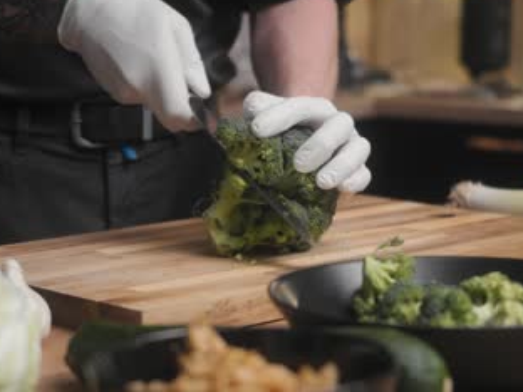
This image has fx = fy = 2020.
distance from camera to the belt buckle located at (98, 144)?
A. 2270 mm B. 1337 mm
A

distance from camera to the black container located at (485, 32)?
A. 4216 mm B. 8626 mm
A

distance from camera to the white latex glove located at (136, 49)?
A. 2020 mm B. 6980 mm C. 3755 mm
A

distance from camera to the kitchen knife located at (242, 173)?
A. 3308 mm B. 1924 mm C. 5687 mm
B

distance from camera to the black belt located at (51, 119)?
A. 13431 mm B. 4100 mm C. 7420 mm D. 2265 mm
D

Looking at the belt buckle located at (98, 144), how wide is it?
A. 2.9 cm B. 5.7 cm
B

